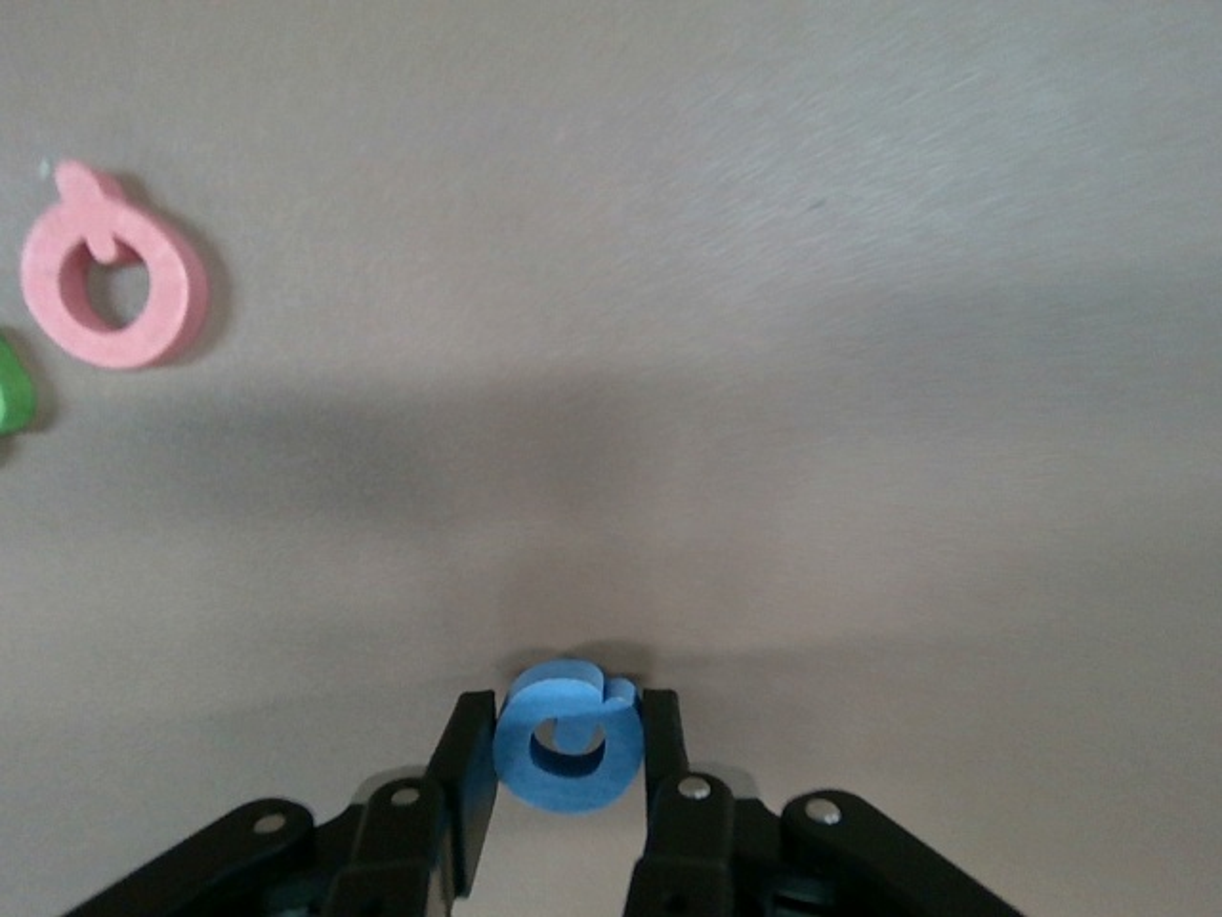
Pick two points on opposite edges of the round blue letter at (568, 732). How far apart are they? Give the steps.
True span ≈ 3.1 cm
Endpoints: (568, 660), (568, 812)
Apparent span = 812 - 660 = 152 px
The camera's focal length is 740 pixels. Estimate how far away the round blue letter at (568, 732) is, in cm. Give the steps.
Distance from the camera = focal length · true span / apparent span = 740 · 3.1 / 152 = 15.1 cm
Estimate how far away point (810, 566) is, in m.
0.16
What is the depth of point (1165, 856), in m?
0.17
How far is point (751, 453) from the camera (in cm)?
15.6
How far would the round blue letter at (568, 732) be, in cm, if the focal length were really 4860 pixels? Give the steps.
Distance from the camera = focal length · true span / apparent span = 4860 · 3.1 / 152 = 99.1 cm
